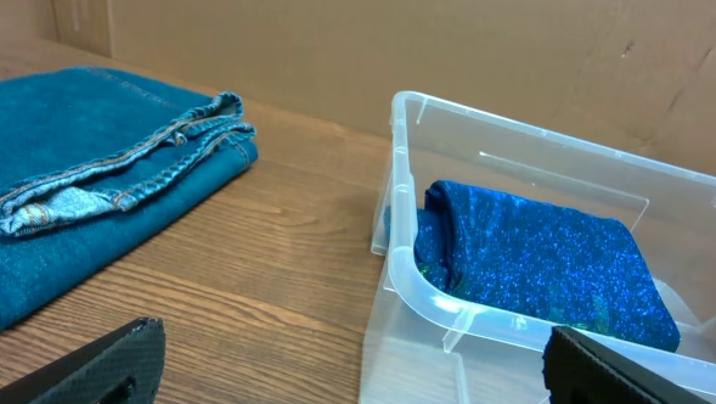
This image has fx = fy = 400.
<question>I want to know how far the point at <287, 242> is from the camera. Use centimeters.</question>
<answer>About 36.3 centimeters.</answer>
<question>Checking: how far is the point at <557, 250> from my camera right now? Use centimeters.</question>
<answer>It's about 32.9 centimeters away.</answer>
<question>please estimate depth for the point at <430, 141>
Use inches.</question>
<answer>Its depth is about 15.5 inches.</answer>
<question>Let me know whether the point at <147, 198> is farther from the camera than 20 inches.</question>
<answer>No.</answer>
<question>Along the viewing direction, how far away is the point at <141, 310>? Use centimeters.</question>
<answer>I'd say 26.7 centimeters.</answer>
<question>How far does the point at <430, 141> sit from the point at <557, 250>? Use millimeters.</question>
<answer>About 152 millimeters apart.</answer>
